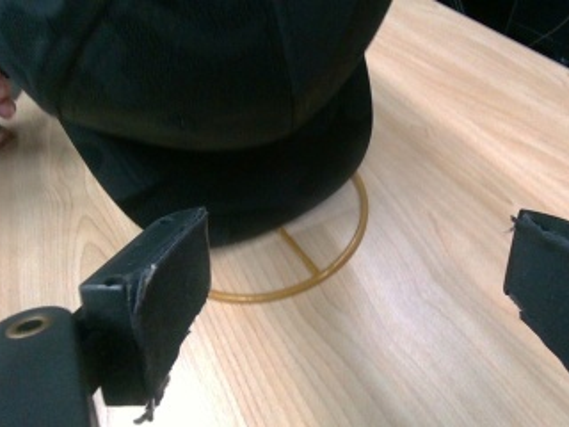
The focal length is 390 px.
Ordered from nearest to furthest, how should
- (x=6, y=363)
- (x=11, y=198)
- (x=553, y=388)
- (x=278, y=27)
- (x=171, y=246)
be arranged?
(x=6, y=363)
(x=171, y=246)
(x=278, y=27)
(x=553, y=388)
(x=11, y=198)

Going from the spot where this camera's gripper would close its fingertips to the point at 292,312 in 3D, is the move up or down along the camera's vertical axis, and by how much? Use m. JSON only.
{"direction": "down", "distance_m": 0.052}

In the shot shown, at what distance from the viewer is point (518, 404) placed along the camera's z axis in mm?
188

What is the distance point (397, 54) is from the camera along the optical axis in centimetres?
42.6

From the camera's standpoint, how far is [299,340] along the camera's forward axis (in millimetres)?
226

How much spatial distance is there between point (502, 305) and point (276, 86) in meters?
0.19

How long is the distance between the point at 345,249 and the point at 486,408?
0.12m

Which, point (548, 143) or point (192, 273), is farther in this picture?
point (548, 143)

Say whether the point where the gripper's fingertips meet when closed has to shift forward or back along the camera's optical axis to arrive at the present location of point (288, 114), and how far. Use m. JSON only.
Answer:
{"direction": "forward", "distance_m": 0.045}

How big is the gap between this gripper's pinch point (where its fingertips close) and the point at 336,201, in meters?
0.18

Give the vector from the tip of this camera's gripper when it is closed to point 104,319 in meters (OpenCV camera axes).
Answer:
(-0.049, 0.009, -0.044)

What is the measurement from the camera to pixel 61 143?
1.223 feet

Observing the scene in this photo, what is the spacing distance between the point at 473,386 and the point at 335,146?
16.4cm

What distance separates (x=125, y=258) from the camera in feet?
0.25

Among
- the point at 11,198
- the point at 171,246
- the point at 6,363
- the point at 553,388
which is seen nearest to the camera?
the point at 6,363

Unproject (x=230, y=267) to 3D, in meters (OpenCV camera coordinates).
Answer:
(-0.036, 0.037, 0.264)

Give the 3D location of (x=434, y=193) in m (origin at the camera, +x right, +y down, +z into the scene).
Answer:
(0.115, -0.016, 0.287)

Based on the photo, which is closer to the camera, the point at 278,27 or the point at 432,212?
the point at 278,27

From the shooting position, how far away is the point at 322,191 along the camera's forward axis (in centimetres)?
26.8

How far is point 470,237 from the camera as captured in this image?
0.26 m

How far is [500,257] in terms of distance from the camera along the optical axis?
24.4 centimetres

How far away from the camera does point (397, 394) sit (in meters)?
0.20

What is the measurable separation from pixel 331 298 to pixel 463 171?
6.08 inches

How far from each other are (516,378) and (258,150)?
0.634 feet

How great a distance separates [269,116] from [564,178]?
259 millimetres

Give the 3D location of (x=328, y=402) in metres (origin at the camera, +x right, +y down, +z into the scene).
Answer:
(0.023, 0.100, 0.202)

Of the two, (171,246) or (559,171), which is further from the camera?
(559,171)
